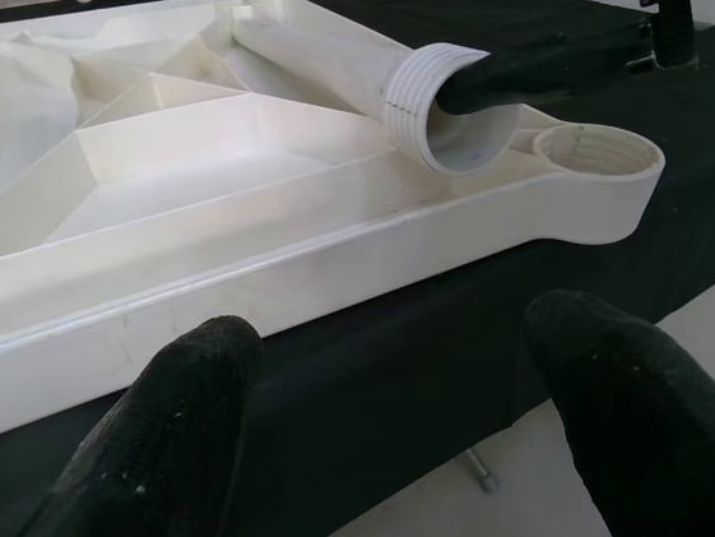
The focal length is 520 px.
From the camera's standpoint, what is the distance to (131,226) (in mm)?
178

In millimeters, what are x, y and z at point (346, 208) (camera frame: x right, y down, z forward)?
(-5, -25, 217)

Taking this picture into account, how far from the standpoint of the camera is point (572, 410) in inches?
3.19

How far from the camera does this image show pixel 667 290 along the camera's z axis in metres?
0.307

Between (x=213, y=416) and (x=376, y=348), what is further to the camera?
(x=376, y=348)

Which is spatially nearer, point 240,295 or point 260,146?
point 240,295

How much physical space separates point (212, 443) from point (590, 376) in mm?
56

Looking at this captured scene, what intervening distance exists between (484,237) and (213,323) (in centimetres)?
14.6

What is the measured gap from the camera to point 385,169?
0.216 meters

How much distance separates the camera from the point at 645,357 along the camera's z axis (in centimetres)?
7.0

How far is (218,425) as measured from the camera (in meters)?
0.074

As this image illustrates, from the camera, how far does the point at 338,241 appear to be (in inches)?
7.34

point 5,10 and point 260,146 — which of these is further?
point 5,10

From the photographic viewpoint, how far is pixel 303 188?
20.4cm

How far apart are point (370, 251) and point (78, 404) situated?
114 mm

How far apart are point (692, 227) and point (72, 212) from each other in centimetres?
34.8

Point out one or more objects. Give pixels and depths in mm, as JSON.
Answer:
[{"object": "empty corner socket", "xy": [592, 157], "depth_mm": 247}]

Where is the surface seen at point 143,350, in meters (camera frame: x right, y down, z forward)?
(-0.072, 0.027, 0.172)
